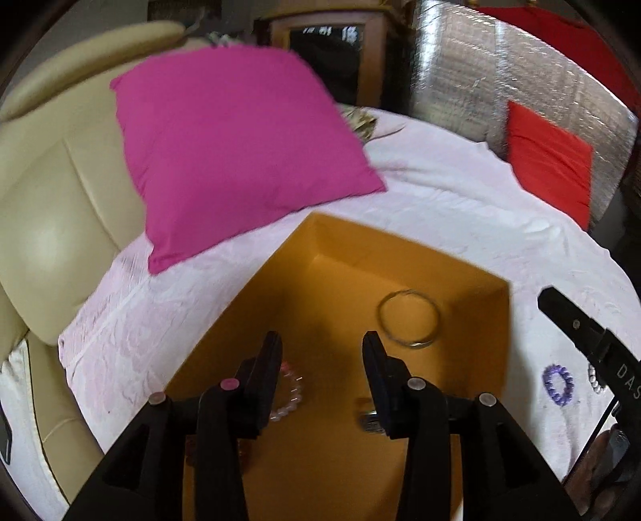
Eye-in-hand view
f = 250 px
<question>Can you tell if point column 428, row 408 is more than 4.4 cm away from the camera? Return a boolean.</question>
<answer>True</answer>
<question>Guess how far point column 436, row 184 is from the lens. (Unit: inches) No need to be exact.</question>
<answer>17 in</answer>
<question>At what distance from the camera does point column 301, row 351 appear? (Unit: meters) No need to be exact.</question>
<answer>0.20 m</answer>
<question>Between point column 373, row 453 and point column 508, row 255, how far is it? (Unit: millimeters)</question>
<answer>327 mm</answer>
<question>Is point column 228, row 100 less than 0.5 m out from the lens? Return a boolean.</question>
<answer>True</answer>
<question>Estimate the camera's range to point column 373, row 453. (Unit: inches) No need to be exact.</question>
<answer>6 in</answer>
